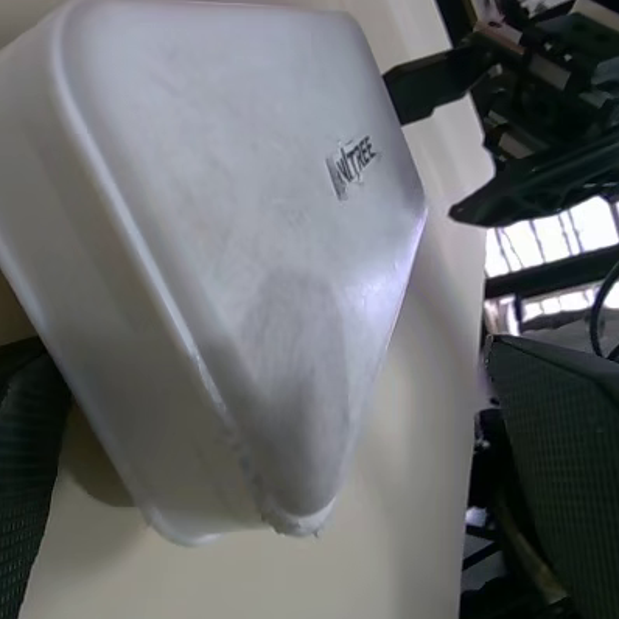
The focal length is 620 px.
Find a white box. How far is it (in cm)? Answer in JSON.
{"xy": [185, 179], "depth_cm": 8.0}
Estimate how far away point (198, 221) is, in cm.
8.0
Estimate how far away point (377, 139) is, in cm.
17.2
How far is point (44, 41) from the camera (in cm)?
7.1
